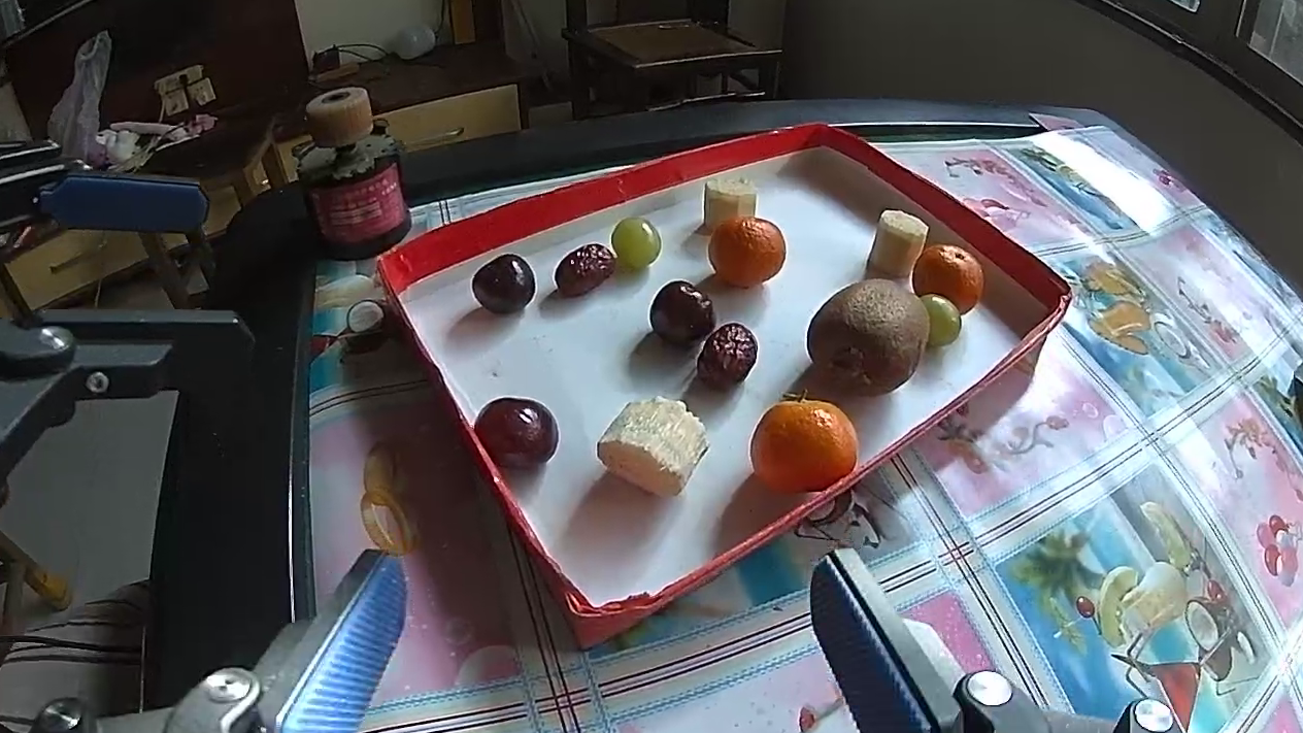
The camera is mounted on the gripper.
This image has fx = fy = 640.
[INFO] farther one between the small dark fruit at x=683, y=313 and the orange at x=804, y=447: The small dark fruit.
